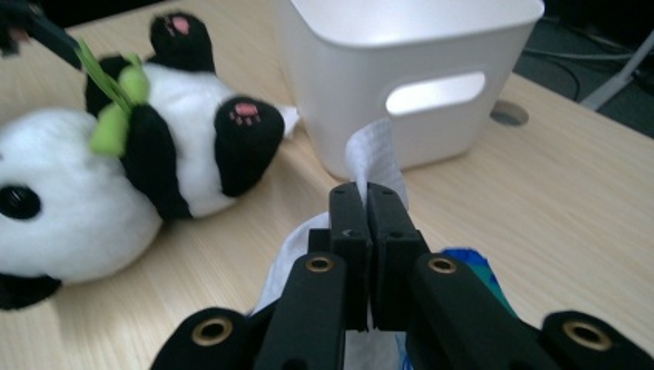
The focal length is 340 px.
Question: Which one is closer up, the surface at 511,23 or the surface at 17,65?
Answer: surface at 511,23

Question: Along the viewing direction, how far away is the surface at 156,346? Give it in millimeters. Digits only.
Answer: 235

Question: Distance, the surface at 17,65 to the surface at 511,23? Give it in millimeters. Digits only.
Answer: 599

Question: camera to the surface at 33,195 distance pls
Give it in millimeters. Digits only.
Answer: 202

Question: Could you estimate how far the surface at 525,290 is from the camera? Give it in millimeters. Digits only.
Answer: 262

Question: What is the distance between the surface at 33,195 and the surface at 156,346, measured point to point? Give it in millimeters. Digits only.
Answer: 127

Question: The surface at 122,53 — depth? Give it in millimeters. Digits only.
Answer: 481

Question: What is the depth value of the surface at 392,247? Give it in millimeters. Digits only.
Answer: 75

